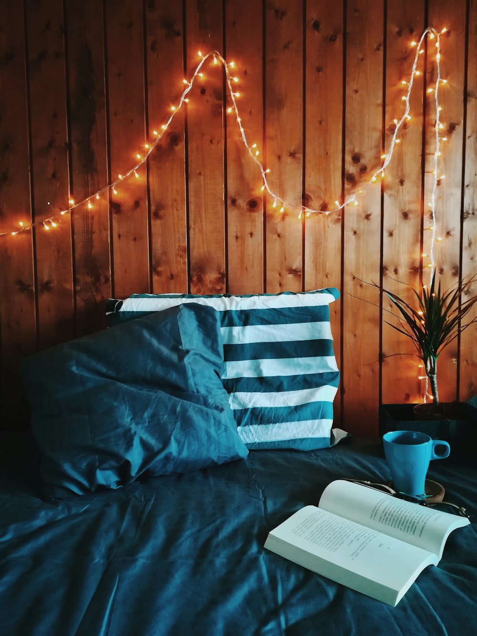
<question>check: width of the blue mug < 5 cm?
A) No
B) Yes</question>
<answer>A</answer>
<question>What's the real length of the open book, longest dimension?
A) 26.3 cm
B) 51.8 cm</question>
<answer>A</answer>
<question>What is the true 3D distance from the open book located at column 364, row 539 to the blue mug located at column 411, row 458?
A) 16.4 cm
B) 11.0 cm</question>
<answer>A</answer>
